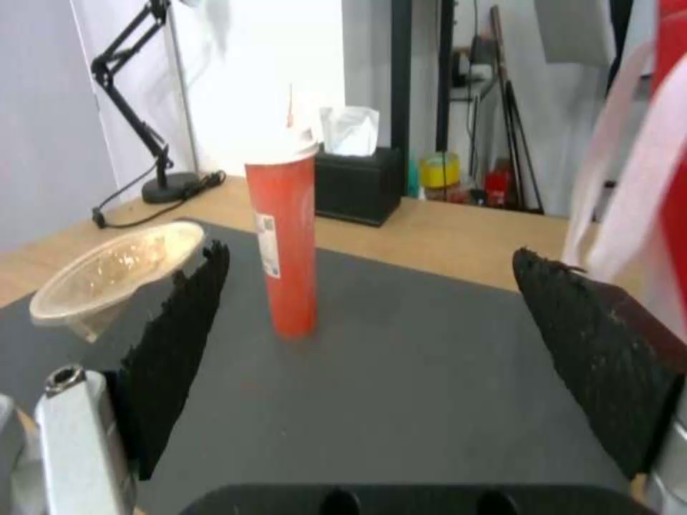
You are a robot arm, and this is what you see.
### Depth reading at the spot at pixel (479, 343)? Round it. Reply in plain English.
From where the picture was taken, the spot at pixel (479, 343) is about 41 cm away.

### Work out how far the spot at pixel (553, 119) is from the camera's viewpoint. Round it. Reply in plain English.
The spot at pixel (553, 119) lies at roughly 231 cm from the camera.

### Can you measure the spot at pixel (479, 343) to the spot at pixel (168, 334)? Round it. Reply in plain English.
In the real scene, the spot at pixel (479, 343) and the spot at pixel (168, 334) are separated by 38 cm, point to point.

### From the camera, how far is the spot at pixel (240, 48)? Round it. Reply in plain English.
Along the camera's viewing axis, the spot at pixel (240, 48) is 90 cm out.

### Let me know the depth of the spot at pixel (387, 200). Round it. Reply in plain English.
The spot at pixel (387, 200) appears at a camera distance of 69 cm.

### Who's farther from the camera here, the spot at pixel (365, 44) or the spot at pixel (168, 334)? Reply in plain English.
Depth comparison of the spot at pixel (365, 44) and the spot at pixel (168, 334): the farther is the spot at pixel (365, 44).

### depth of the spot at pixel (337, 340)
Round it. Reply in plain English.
The distance between the camera and the spot at pixel (337, 340) comes out to 43 cm.

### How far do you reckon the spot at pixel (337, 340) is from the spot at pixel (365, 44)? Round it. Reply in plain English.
Measured point to point, the spot at pixel (337, 340) and the spot at pixel (365, 44) are 63 cm apart.

